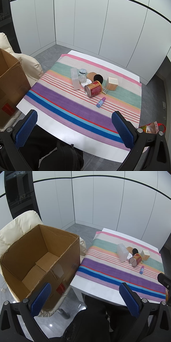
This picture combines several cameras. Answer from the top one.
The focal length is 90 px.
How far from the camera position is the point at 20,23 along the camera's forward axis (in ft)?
2.32

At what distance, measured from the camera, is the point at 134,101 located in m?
0.42

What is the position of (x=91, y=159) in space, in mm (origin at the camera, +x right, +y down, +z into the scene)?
(78, 650, 582)

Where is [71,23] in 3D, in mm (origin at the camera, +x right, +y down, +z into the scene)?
(-182, -964, 1135)

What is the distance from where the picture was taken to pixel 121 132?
0.266 feet

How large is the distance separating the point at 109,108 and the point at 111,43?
101.6cm

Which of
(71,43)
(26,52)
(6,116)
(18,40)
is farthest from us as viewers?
(71,43)

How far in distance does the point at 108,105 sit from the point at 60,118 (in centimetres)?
21.9

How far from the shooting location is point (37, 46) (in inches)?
48.18

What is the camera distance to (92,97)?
40.6cm

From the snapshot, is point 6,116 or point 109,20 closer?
point 6,116

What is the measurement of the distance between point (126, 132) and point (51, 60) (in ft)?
4.53

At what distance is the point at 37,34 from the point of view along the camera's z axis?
1.07 metres

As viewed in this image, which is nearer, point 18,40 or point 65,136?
point 65,136

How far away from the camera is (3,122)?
0.27m

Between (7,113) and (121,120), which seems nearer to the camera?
(121,120)

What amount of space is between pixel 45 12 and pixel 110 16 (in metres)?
0.98

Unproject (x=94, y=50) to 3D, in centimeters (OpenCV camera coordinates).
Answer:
(15.0, -54.8, 130.6)

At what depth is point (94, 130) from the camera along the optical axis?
31.4cm

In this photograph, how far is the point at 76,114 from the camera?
34.6 cm

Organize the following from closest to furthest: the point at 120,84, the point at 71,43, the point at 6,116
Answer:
the point at 6,116, the point at 120,84, the point at 71,43

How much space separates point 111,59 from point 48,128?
4.086 ft

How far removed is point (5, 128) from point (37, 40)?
1.35 meters
